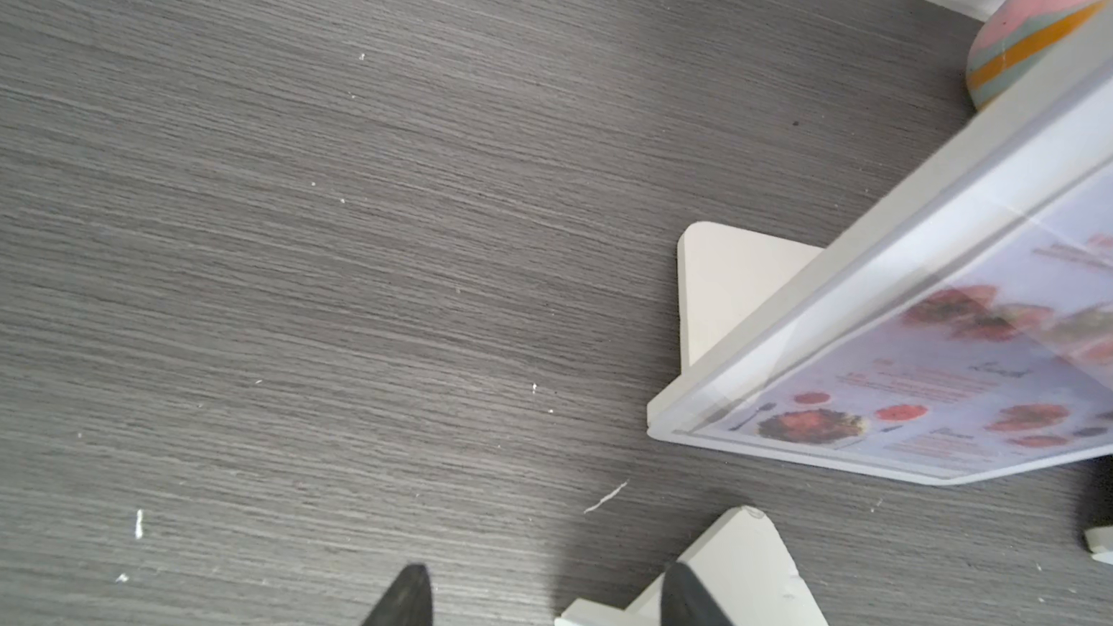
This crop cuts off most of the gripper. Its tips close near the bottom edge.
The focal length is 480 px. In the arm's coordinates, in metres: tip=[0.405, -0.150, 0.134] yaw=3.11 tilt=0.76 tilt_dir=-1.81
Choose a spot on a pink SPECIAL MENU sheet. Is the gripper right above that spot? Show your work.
Pink SPECIAL MENU sheet: pixel (1053, 352)
Going straight down, the gripper lands at: (484, 522)
Gap right in the image ≈ 0.143 m
Gap up in the image ≈ 0.050 m
Image right, in the arm's axes = (cos(yaw), sin(yaw)) = (cos(3.11), sin(3.11)) = (-1.000, 0.032)
Image up, in the arm's axes = (-sin(yaw), cos(yaw)) = (-0.032, -1.000)
Move = gap right × image right + gap up × image up = 0.143 × (-1.000, 0.032) + 0.050 × (-0.032, -1.000) = (-0.145, -0.045) m
Target = tip + move = (0.405, -0.150) + (-0.145, -0.045) = (0.260, -0.195) m
Distance to move = √((-0.145)² + (-0.045)²) = 0.152 m
Lined up (within 0.02 m)? 0.152 ≥ 0.02, so no
